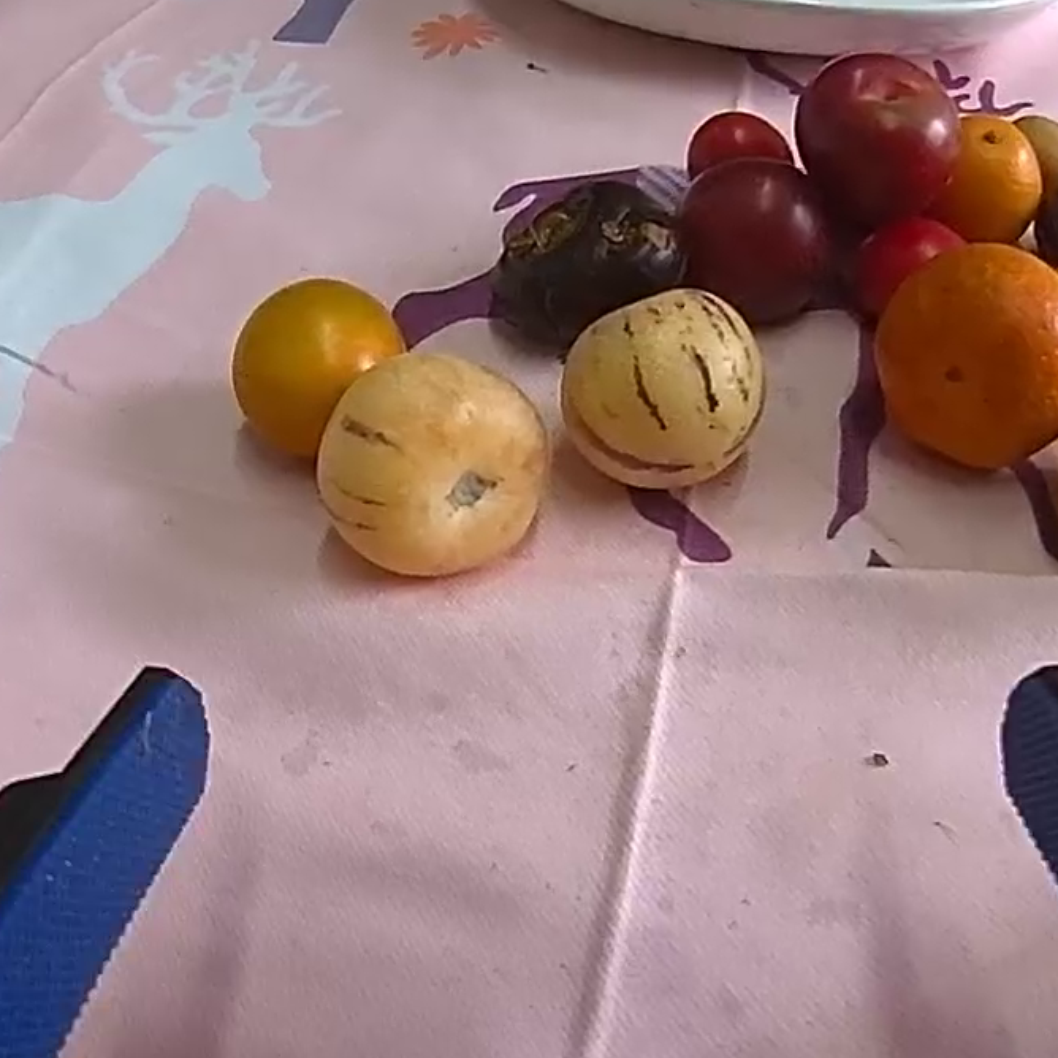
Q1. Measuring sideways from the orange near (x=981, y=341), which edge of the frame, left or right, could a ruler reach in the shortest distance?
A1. right

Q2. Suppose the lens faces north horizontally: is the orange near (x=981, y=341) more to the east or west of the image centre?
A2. east

